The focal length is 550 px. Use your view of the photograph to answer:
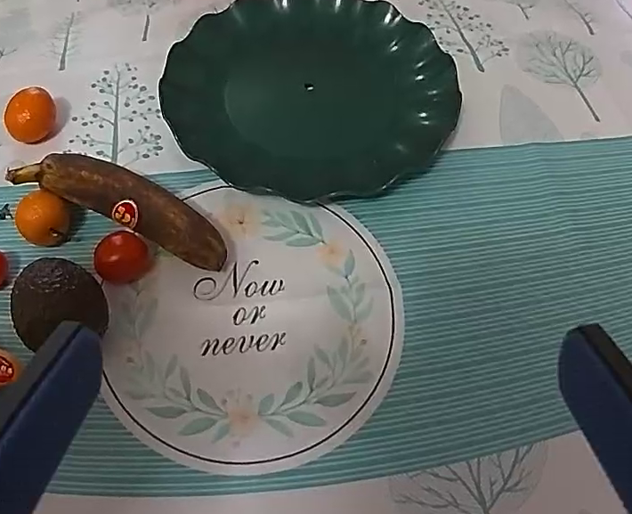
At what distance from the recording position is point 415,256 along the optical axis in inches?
14.43

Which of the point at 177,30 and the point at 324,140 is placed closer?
the point at 324,140

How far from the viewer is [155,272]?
35.4cm

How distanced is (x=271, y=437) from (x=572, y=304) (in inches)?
8.61

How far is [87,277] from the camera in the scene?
30.4cm

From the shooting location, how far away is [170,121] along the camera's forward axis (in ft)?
1.25

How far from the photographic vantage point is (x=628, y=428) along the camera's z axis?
8.2 centimetres

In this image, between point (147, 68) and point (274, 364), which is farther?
point (147, 68)

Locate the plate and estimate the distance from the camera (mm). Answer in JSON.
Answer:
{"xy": [311, 100], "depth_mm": 423}

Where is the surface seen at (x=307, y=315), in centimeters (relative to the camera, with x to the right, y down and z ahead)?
(-0.5, 3.7, 34.4)

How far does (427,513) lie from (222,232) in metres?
0.23

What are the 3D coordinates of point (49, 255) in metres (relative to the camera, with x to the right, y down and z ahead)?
(-0.189, 0.004, 0.356)

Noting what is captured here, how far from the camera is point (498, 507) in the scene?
0.28 m

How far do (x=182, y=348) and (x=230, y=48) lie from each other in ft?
0.87

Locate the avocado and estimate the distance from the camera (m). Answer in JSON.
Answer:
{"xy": [57, 300], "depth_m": 0.289}

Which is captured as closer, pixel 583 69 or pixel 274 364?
pixel 274 364

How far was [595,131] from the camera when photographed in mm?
428

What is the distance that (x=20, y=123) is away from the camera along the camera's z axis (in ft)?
1.24

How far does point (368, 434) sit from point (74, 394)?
23.5cm

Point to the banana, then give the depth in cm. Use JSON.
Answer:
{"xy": [133, 208], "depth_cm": 34.1}
